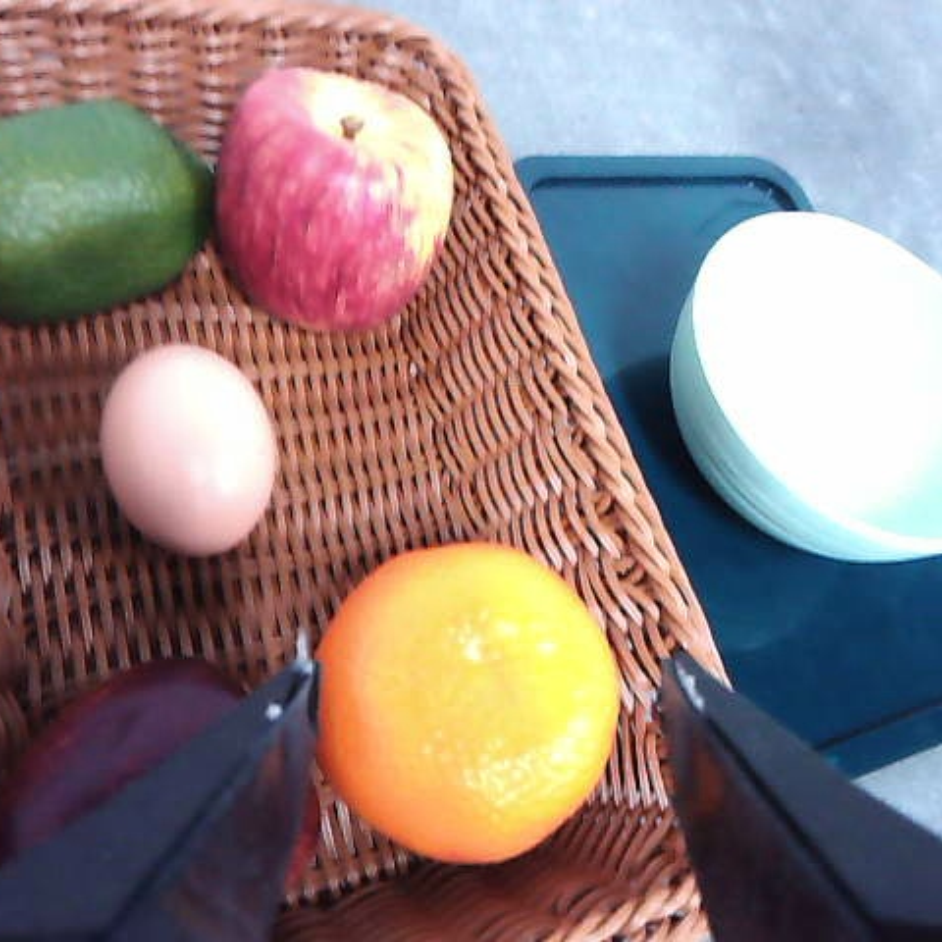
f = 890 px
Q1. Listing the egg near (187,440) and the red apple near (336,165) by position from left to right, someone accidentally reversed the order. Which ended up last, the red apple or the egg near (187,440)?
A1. the egg

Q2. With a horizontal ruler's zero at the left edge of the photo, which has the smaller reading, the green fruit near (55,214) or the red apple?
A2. the green fruit

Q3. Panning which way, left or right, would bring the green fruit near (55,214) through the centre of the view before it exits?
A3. left

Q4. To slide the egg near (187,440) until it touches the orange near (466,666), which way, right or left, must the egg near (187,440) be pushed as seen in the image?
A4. right

